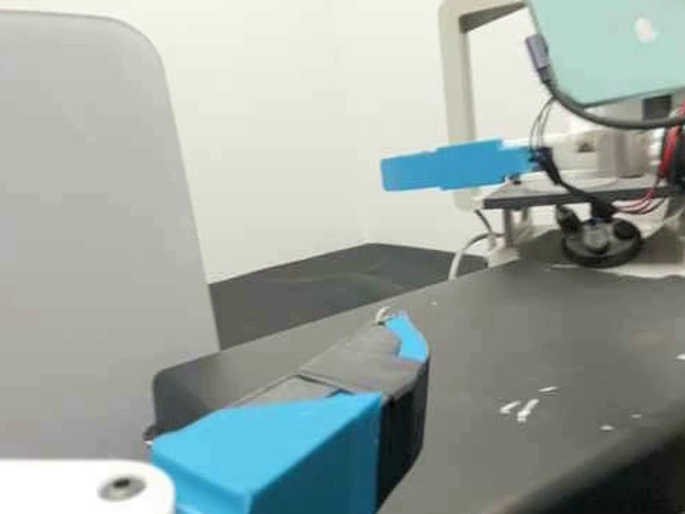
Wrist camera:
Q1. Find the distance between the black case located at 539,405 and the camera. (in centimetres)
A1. 31.6 centimetres

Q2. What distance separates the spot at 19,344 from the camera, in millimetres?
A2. 401 millimetres

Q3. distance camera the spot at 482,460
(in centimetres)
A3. 26.9 centimetres

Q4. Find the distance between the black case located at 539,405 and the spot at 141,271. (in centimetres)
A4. 28.4 centimetres

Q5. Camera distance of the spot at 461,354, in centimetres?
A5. 39.3 centimetres

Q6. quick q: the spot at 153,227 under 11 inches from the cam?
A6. No

